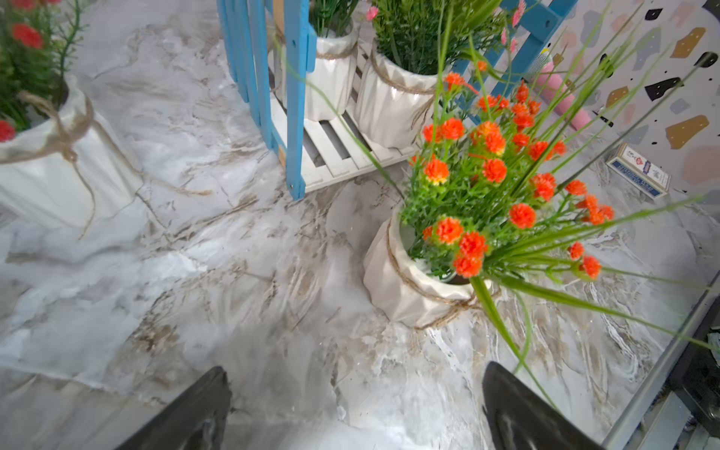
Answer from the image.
From where the picture was taken, the small card box @ (x=639, y=171) is about 41.1 centimetres away.
Of the point at (x=199, y=135) and the point at (x=285, y=252), the more distant from the viewpoint is the point at (x=199, y=135).
The point at (x=342, y=201) sits 27.3 centimetres from the camera.
The distance from the camera to the point at (x=186, y=166) exceeds that to the point at (x=369, y=386) by 5.3 centimetres.
As for the point at (x=521, y=317) and the point at (x=68, y=371), the farther away is the point at (x=521, y=317).
